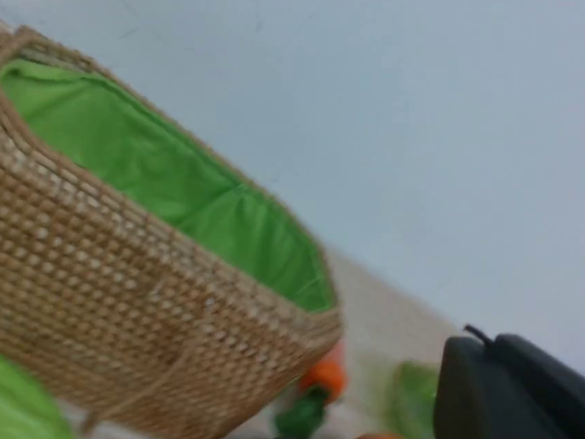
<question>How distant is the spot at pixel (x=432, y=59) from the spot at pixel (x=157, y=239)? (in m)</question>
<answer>It comes to 0.569 metres.</answer>
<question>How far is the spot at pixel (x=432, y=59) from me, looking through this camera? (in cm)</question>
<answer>That's 78.0 centimetres.</answer>
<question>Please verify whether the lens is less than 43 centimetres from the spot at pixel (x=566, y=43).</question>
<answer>no</answer>
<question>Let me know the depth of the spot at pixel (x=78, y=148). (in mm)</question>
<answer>The depth is 413 millimetres.</answer>
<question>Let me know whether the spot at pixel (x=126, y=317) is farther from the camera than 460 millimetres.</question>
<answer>no</answer>
